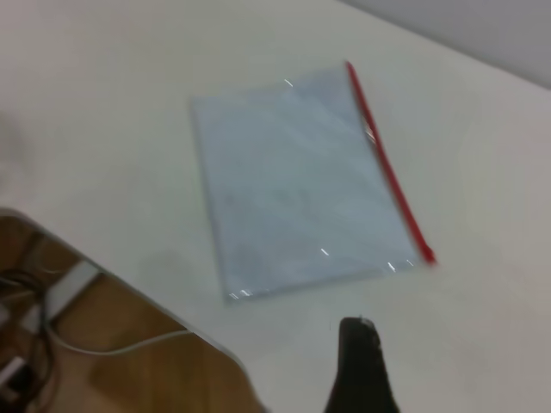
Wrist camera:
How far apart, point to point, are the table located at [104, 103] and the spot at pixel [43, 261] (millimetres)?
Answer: about 844 mm
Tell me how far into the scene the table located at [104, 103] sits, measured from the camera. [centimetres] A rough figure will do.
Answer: about 70 cm
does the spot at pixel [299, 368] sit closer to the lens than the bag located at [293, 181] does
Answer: yes
